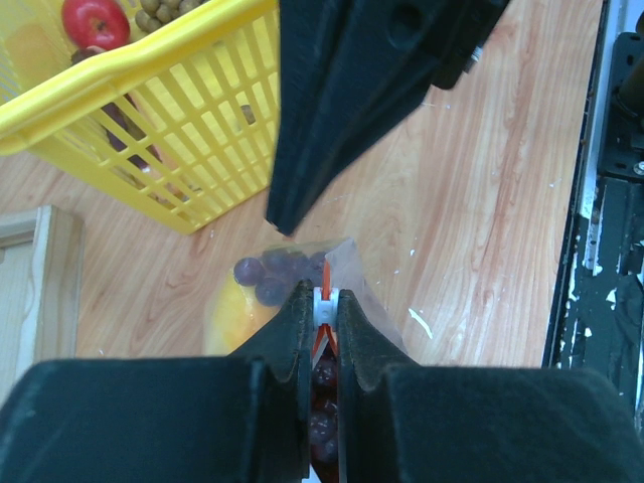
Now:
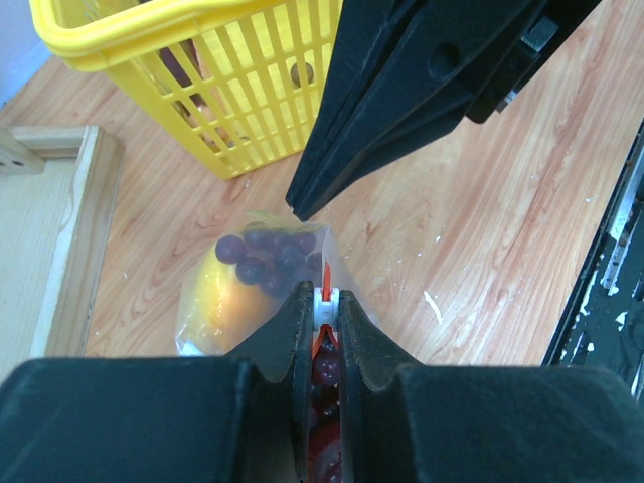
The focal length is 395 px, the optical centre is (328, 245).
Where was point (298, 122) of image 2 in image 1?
[248, 163]
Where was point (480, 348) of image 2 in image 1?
[477, 356]
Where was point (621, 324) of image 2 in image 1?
[613, 302]
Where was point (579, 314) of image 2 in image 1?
[568, 301]
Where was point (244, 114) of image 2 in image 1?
[189, 166]
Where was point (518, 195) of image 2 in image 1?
[483, 193]
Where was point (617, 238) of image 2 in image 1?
[589, 217]
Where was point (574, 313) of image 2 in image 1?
[563, 301]
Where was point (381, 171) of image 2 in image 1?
[343, 196]
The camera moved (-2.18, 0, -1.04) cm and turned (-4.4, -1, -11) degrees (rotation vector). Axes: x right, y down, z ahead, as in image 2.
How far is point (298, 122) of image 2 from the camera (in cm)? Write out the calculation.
In image 1: (248, 163)
Lens distortion: small
Corrected for the turn = (248, 163) rotated by (4.4, 1, 11) degrees = (274, 118)
Parallax in x = 274 - 298 = -24 px
Pixels from centre = 274 - 328 = -54 px
Depth = (focal length × move right - pixels from centre × move ahead) / parallax = (395 × (-2.18) - (-54) × (-1.04)) / (-24) = (-861.1 - 56.16) / (-24) = -917.26 / (-24) = 38.2 cm
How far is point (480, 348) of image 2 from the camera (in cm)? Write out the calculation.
In image 1: (477, 356)
Lens distortion: small
Corrected for the turn = (477, 356) rotated by (4.4, 1, 11) degrees = (461, 351)
Parallax in x = 461 - 480 = -19 px
Pixels from centre = 461 - 328 = 133 px
Depth = (focal length × move right - pixels from centre × move ahead) / parallax = (395 × (-2.18) - 133 × (-1.04)) / (-19) = (-861.1 - (-138.32)) / (-19) = -722.78 / (-19) = 38.0 cm
